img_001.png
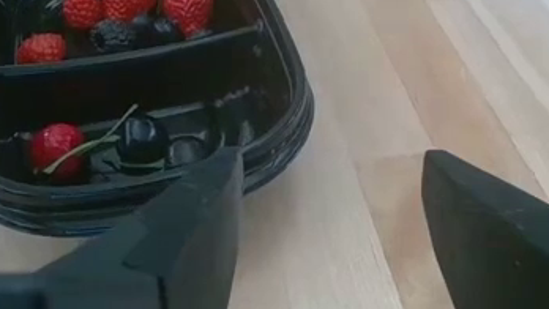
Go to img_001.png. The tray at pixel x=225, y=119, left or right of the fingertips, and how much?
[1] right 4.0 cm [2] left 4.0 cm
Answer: 2
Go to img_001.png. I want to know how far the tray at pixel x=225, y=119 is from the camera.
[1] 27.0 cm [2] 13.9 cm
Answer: 1
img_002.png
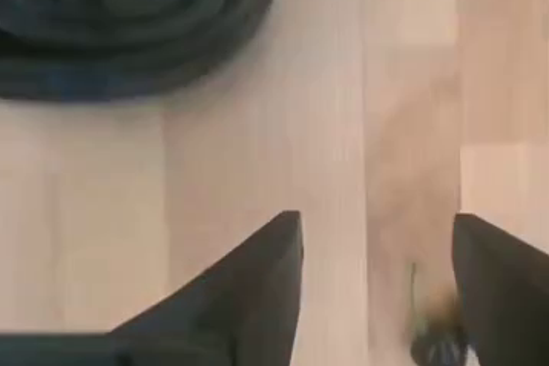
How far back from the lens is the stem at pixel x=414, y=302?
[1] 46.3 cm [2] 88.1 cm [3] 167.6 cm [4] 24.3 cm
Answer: 4
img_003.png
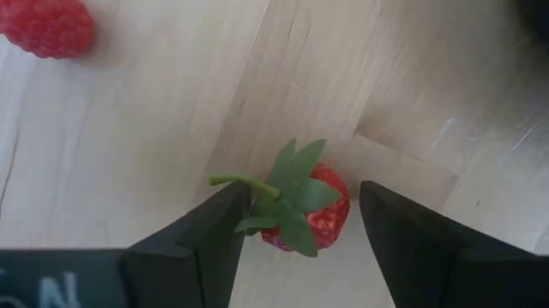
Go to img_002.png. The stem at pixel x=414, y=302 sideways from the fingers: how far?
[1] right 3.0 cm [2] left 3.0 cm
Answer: 1
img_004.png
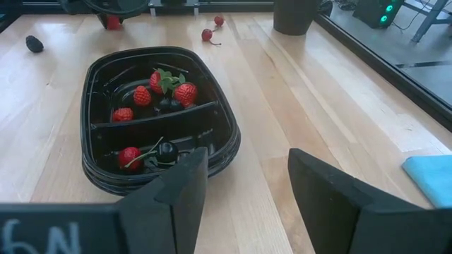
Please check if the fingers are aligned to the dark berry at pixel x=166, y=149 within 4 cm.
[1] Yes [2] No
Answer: 2
